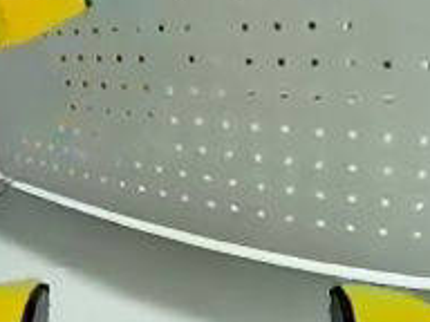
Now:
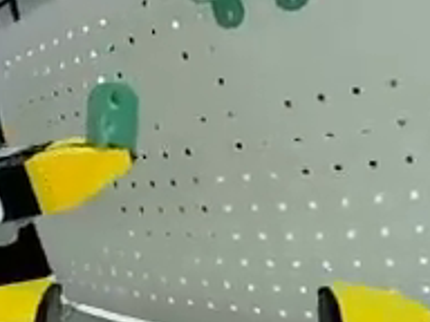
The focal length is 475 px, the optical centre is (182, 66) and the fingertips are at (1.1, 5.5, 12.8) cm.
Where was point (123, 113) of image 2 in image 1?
out of view
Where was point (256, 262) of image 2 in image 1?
[190, 148]
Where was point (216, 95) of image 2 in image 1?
out of view
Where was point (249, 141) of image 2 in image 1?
[199, 24]
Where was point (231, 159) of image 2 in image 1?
[179, 40]
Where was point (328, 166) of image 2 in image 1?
[272, 59]
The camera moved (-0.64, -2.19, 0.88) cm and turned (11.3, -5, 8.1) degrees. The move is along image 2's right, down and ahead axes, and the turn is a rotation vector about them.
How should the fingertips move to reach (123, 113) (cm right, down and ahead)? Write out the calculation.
Same point in image 1: out of view, so can't triangulate
Estimated depth ~ 22.2 cm
Right of the camera = (x - centre x) * depth / focal length = (123 - 182) * 22.2 / 475 = -2.8 cm
Down from the camera = (y - centre y) * depth / focal length = (113 - 66) * 22.2 / 475 = 2.2 cm
Offset = (right, down, depth) - fingertips = (-2.8, 2.2, 22.2) - (1.1, 5.5, 12.8) = (-3.9, -3.3, 9.4) cm
Between the fingers? no
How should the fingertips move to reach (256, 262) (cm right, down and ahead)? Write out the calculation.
Same point in image 1: (190, 148)
Lens distortion: too large to triangulate
Estimated depth ~ 36.8 cm
Right of the camera ~ 6.2 cm
Down from the camera ~ 16.3 cm
Offset = (right, down, depth) - fingertips = (6.2, 16.3, 36.8) - (1.1, 5.5, 12.8) = (5.1, 10.8, 24.0) cm
Between the fingers? no
